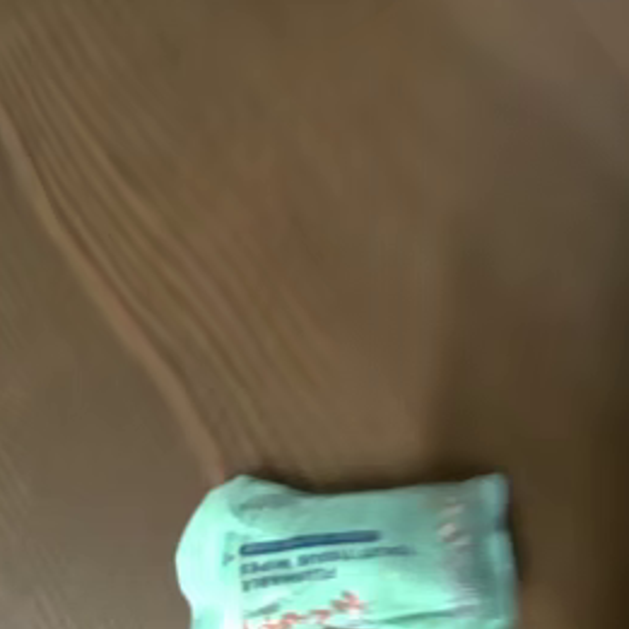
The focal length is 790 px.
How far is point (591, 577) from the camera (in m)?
0.314
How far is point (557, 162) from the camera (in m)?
0.368
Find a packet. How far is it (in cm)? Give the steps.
Location: (384, 562)
Endpoints: (187, 596), (515, 584)
Apparent size = √((515 − 187)² + (596 − 584)²) = 328 px
Physical size ≈ 11.7 cm
Depth = focal length × physical size / apparent size = 790 × 11.7 / 328 = 28.2 cm
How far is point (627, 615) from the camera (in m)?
0.310
